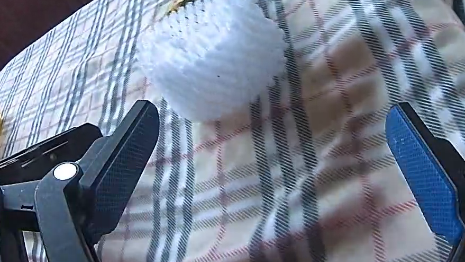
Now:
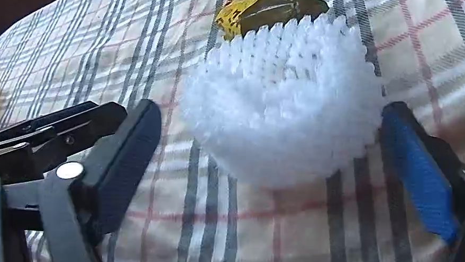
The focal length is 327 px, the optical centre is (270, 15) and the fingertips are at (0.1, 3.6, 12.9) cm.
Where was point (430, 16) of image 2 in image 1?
out of view
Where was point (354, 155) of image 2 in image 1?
[267, 85]
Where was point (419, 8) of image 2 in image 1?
out of view
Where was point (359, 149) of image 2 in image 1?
[269, 80]
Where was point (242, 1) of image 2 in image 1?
out of view
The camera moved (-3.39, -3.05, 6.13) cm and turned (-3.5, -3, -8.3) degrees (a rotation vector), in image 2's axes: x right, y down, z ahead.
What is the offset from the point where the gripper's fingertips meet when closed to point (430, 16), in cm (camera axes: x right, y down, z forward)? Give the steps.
Match in image 1: out of view, so can't triangulate
Estimated depth ≈ 15.8 cm
Right of the camera ≈ 8.5 cm
Down from the camera ≈ 0.0 cm
Offset = (right, down, depth) - fingertips = (8.5, 0.0, 15.8) - (0.1, 3.6, 12.9) = (8.4, -3.6, 2.9) cm
Between the fingers? no
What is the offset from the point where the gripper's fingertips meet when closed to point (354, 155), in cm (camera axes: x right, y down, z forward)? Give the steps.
Match in image 1: (267, 85)
Lens distortion: too large to triangulate
Estimated depth ≈ 11.7 cm
Right of the camera ≈ 3.3 cm
Down from the camera ≈ 5.5 cm
Offset = (right, down, depth) - fingertips = (3.3, 5.5, 11.7) - (0.1, 3.6, 12.9) = (3.2, 1.9, -1.2) cm
Between the fingers? maybe
